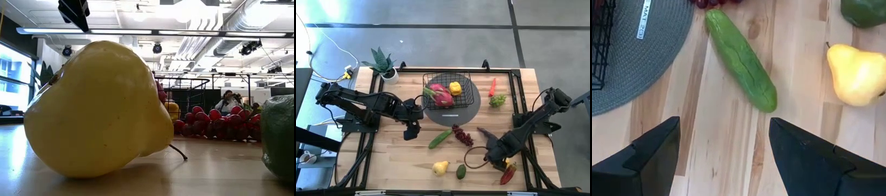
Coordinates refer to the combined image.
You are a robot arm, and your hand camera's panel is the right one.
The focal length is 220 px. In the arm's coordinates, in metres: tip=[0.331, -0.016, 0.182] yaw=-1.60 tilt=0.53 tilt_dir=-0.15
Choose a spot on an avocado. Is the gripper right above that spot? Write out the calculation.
Avocado: pixel (867, 5)
Spot straight below the gripper: (707, 129)
Error right in the image ≈ 0.219 m
Error up in the image ≈ 0.166 m
Image right, in the arm's axes = (cos(yaw), sin(yaw)) = (cos(-1.60), sin(-1.60)) = (-0.029, -1.000)
Image up, in the arm's axes = (-sin(yaw), cos(yaw)) = (1.000, -0.029)
Move = error right · image right + error up · image up = 0.219 · (-0.029, -1.000) + 0.166 · (1.000, -0.029) = (0.160, -0.224) m
New position = tip + move = (0.331, -0.016) + (0.160, -0.224) = (0.491, -0.240) m
Length of the move = √(0.160² + (-0.224)²) = 0.275 m
Lined up (within 0.02 m)? 0.275 ≥ 0.02, so no
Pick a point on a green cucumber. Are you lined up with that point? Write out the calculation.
Green cucumber: pixel (740, 59)
Spot straight below the gripper: (707, 129)
Error right in the image ≈ 0.041 m
Error up in the image ≈ 0.086 m
Image right, in the arm's axes = (cos(yaw), sin(yaw)) = (cos(-1.60), sin(-1.60)) = (-0.029, -1.000)
Image up, in the arm's axes = (-sin(yaw), cos(yaw)) = (1.000, -0.029)
Move = error right · image right + error up · image up = 0.041 · (-0.029, -1.000) + 0.086 · (1.000, -0.029) = (0.085, -0.043) m
New position = tip + move = (0.331, -0.016) + (0.085, -0.043) = (0.416, -0.059) m
Length of the move = √(0.085² + (-0.043)²) = 0.095 m
Lined up (within 0.02 m)? 0.095 ≥ 0.02, so no
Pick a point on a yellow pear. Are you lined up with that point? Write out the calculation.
Yellow pear: pixel (862, 73)
Spot straight below the gripper: (707, 129)
Error right in the image ≈ 0.185 m
Error up in the image ≈ 0.065 m
Image right, in the arm's axes = (cos(yaw), sin(yaw)) = (cos(-1.60), sin(-1.60)) = (-0.029, -1.000)
Image up, in the arm's axes = (-sin(yaw), cos(yaw)) = (1.000, -0.029)
Move = error right · image right + error up · image up = 0.185 · (-0.029, -1.000) + 0.065 · (1.000, -0.029) = (0.060, -0.187) m
New position = tip + move = (0.331, -0.016) + (0.060, -0.187) = (0.391, -0.203) m
Length of the move = √(0.060² + (-0.187)²) = 0.196 m
Lined up (within 0.02 m)? 0.196 ≥ 0.02, so no
